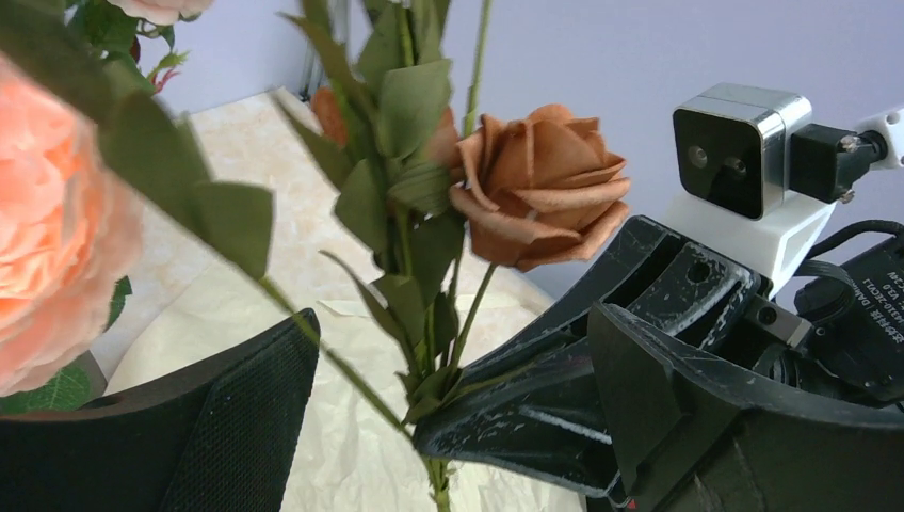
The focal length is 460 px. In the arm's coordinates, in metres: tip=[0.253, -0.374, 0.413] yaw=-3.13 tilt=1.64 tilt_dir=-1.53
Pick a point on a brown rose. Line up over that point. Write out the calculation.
Brown rose: at (538, 176)
Where the gripper would land: (459, 315)
Offset right in the picture ≈ -0.004 m
Offset up in the picture ≈ -0.003 m
Picture right, in the arm's axes = (cos(yaw), sin(yaw)) = (cos(-3.13), sin(-3.13)) = (-1.000, -0.012)
Picture up, in the arm's axes = (-sin(yaw), cos(yaw)) = (0.012, -1.000)
Move = offset right · picture right + offset up · picture up = -0.004 · (-1.000, -0.012) + (-0.003) · (0.012, -1.000) = (0.004, 0.003) m
Target = tip + move = (0.253, -0.374) + (0.004, 0.003) = (0.257, -0.371) m
Length of the move = √(0.004² + 0.003²) = 0.005 m
Lined up before the move (within 0.02 m)? 0.005 < 0.02, so yes
